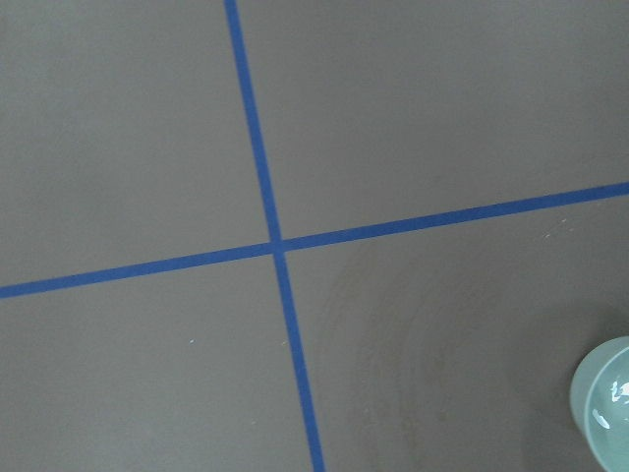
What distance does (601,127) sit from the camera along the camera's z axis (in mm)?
368

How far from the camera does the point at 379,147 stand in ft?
1.23

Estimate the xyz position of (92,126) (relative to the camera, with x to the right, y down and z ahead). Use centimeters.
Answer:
(-18.7, -9.4, 38.5)

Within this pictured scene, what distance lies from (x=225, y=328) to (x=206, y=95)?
19.6cm

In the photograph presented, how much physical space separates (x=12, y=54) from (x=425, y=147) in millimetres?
358

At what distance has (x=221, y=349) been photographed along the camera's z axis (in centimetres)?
38.5

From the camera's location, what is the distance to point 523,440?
0.38m

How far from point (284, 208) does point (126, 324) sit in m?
0.17

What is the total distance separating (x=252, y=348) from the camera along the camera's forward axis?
384 millimetres

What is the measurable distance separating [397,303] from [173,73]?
267mm

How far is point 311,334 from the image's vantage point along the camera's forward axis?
0.38m

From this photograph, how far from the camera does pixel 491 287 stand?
0.37 metres

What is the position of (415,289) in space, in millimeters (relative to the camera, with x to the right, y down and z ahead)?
(83, 43, 377)

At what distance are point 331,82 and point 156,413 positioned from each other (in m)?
0.32

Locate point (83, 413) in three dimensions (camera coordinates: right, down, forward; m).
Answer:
(-0.199, 0.151, 0.392)

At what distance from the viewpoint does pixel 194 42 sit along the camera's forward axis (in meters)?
0.38

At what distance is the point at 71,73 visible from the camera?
0.39 m

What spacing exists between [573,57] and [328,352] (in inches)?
12.29
